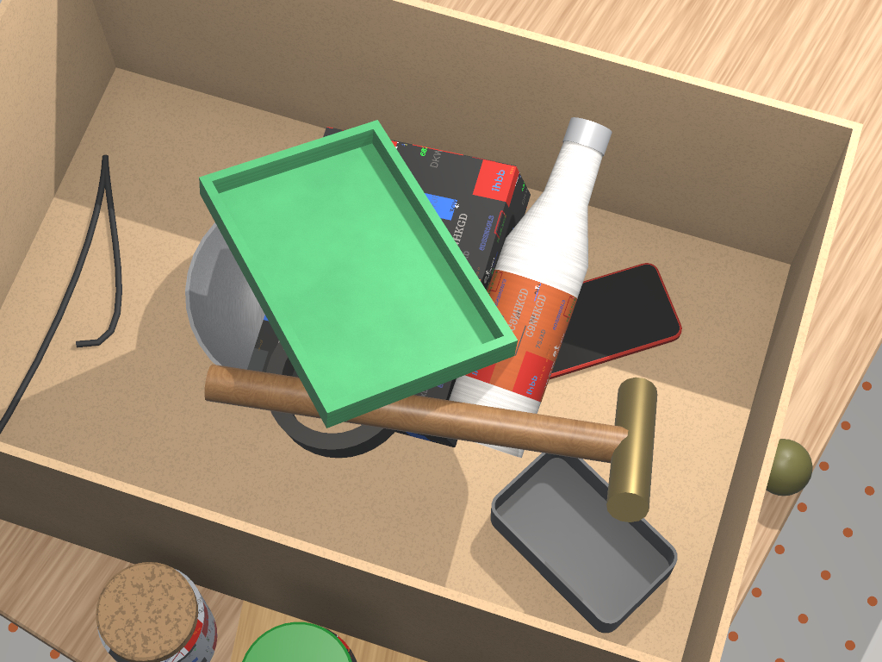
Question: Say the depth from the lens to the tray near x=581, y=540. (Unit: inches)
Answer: 47.4 inches

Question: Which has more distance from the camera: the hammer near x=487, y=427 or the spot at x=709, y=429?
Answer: the spot at x=709, y=429

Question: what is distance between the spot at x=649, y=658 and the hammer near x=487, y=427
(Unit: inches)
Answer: 7.4 inches

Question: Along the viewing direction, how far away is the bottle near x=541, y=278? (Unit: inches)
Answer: 42.2 inches

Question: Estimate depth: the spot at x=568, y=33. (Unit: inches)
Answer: 54.5 inches

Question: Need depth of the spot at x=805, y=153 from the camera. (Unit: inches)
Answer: 44.9 inches

